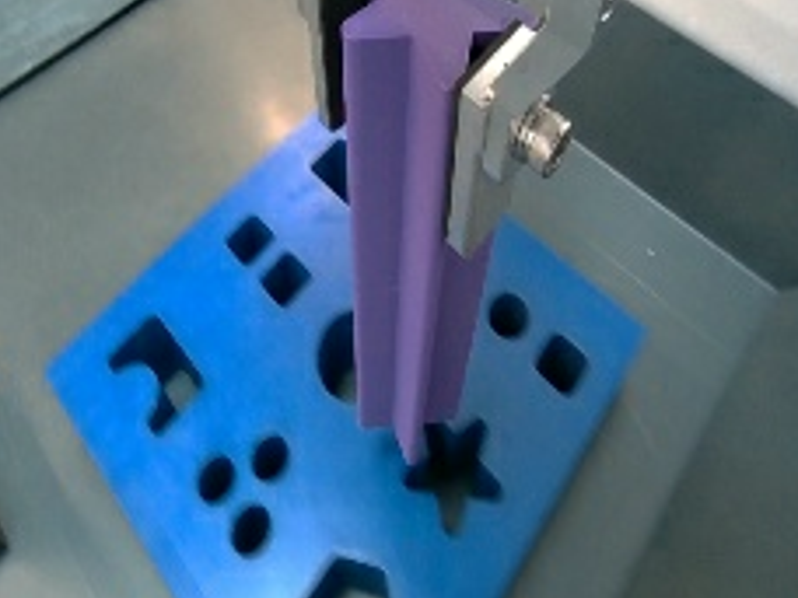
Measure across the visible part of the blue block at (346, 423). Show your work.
Real size ≈ 22.6 cm
Edges: (172, 249), (508, 585)
Size in the image = sqrt((508 - 172)^2 + (585 - 249)^2) = 475 px
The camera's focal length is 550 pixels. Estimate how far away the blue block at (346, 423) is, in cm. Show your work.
Depth = focal length * real size / size in the image = 550 * 22.6 / 475 = 26.2 cm
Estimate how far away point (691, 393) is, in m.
0.321
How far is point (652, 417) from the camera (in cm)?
31.5
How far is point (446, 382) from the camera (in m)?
0.193
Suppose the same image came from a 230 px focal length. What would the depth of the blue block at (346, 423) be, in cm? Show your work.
Depth = focal length * real size / size in the image = 230 * 22.6 / 475 = 10.9 cm
